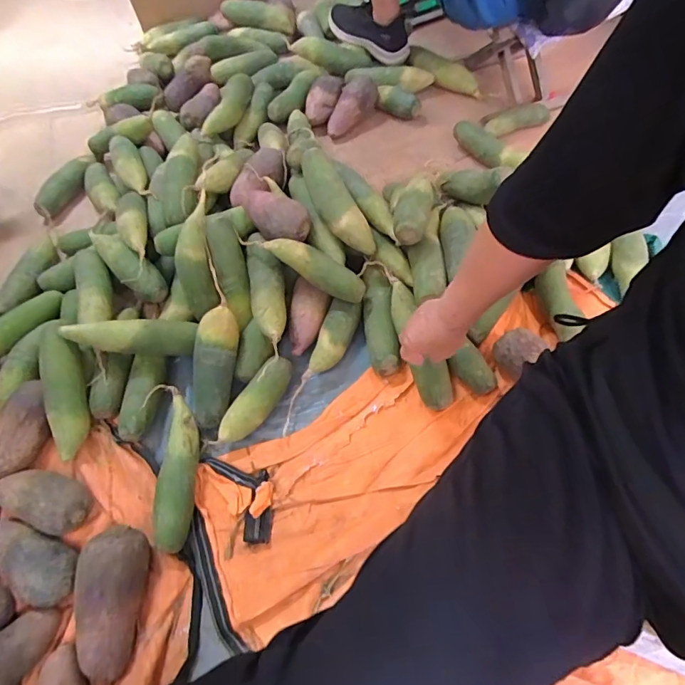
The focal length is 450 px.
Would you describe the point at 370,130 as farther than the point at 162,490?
Yes

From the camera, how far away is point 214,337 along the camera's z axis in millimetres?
697

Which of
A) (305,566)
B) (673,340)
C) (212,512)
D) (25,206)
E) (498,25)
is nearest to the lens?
(673,340)

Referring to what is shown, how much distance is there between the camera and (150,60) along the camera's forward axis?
1.192 meters

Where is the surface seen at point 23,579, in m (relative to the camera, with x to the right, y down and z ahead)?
(-0.411, 0.306, 0.583)

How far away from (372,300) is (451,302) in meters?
0.248

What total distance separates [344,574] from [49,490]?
1.383 feet

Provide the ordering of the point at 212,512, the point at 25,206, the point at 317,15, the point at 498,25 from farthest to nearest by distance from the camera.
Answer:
1. the point at 317,15
2. the point at 25,206
3. the point at 498,25
4. the point at 212,512

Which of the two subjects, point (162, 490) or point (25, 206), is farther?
point (25, 206)

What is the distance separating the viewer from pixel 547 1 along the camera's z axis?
0.806m

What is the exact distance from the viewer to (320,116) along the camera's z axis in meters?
1.077

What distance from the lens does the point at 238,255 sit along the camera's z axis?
2.498 feet

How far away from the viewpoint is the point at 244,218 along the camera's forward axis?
815 millimetres

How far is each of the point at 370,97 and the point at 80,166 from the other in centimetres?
67.4

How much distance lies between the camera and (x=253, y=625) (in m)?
0.568

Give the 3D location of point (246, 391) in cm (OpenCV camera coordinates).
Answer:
(-14.8, 7.6, 69.4)

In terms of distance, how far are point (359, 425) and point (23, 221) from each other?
2.902 feet

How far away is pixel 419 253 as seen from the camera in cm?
73.8

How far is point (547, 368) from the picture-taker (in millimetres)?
385

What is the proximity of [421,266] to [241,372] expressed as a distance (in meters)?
0.336

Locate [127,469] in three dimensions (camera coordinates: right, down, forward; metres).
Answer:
(-0.331, 0.196, 0.698)

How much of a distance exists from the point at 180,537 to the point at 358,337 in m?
0.404

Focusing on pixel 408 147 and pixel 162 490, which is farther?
pixel 408 147
